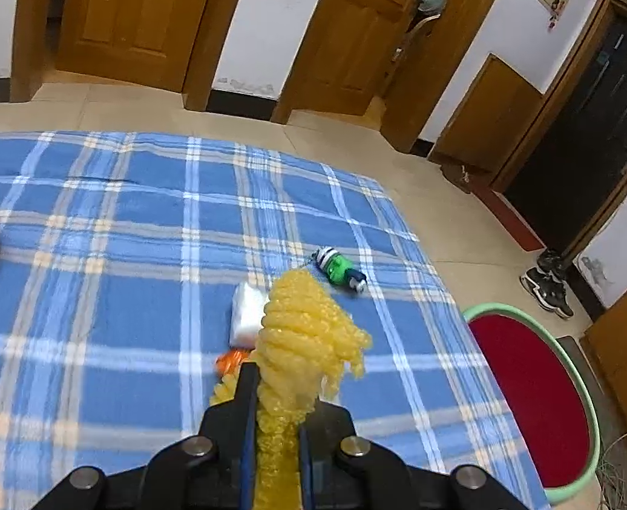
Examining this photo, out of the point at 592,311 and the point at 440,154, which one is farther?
the point at 440,154

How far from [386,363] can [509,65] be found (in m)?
2.570

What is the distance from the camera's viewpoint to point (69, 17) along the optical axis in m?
1.339

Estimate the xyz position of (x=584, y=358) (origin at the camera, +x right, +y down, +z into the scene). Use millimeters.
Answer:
(1425, 502, 1503)

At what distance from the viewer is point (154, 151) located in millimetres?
320

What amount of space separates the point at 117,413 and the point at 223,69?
173.9 centimetres

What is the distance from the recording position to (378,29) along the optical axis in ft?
6.617

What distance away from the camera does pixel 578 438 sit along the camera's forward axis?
0.323m

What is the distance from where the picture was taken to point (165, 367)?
0.187 metres

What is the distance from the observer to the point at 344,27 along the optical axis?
187.0 cm

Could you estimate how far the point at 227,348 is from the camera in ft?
0.697

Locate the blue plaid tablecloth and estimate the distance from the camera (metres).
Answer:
(75, 375), 0.158 metres

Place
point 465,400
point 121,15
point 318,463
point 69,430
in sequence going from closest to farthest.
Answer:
point 318,463 → point 69,430 → point 465,400 → point 121,15

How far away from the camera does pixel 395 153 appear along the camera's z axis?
226.0 cm

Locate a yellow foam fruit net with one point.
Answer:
(298, 339)

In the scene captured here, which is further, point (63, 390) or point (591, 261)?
point (591, 261)

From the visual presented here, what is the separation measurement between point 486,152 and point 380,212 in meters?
2.578

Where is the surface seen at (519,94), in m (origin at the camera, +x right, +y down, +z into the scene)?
(1.478, -1.147, 2.177)

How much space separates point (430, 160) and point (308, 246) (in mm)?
2394
